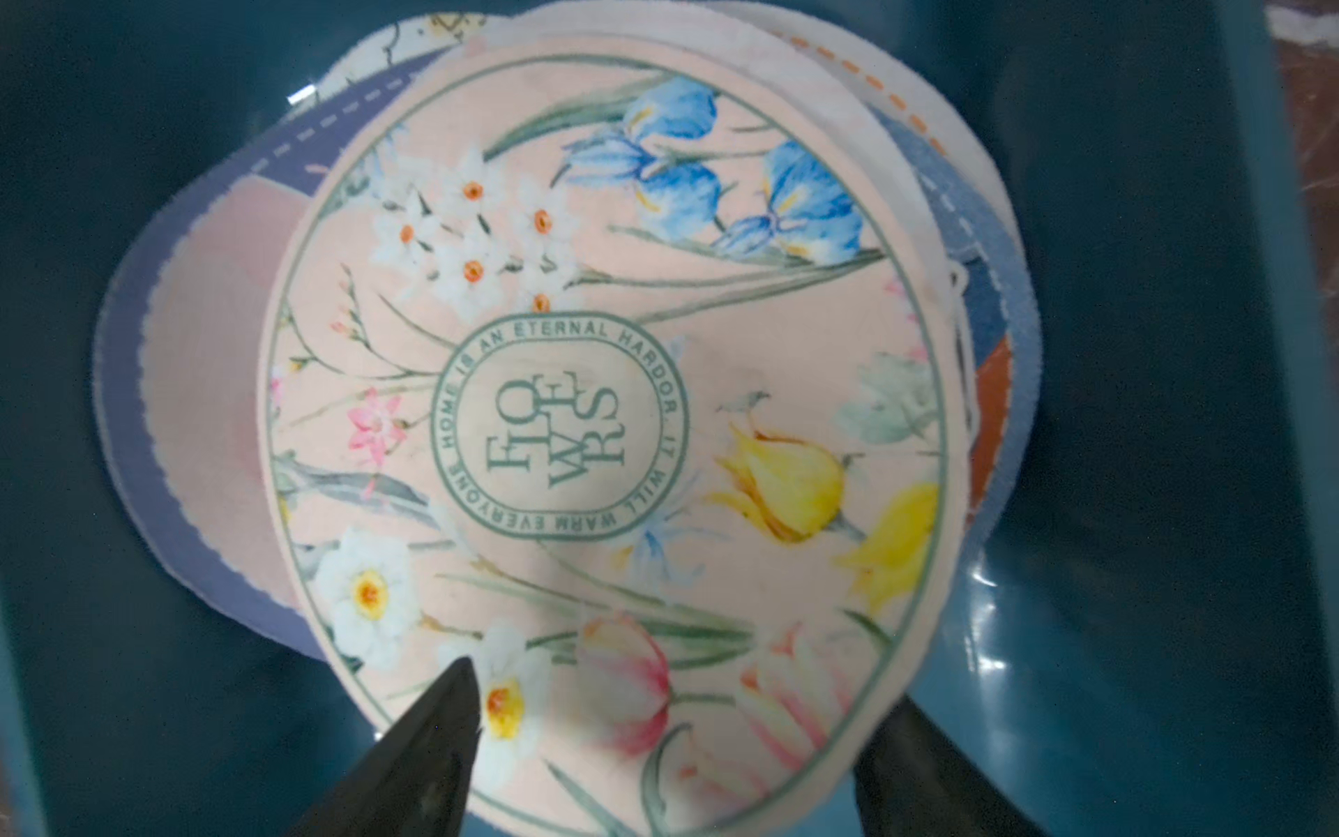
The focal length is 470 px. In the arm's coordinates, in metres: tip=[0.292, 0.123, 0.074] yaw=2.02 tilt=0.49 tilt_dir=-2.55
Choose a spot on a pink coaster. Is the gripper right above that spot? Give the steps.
Pink coaster: at (579, 363)
Going straight down, the gripper lands at: (659, 680)
Offset right in the picture ≈ -0.020 m
Offset up in the picture ≈ 0.061 m
Picture right, in the arm's axes = (cos(yaw), sin(yaw)) = (cos(2.02), sin(2.02)) = (-0.434, 0.901)
Picture up, in the arm's axes = (-sin(yaw), cos(yaw)) = (-0.901, -0.434)
Move = offset right × picture right + offset up × picture up = -0.020 × (-0.434, 0.901) + 0.061 × (-0.901, -0.434) = (-0.046, -0.044) m
New position = tip + move = (0.292, 0.123) + (-0.046, -0.044) = (0.246, 0.079) m
Distance to move = √((-0.046)² + (-0.044)²) = 0.064 m
Lined up (within 0.02 m)? 0.064 ≥ 0.02, so no
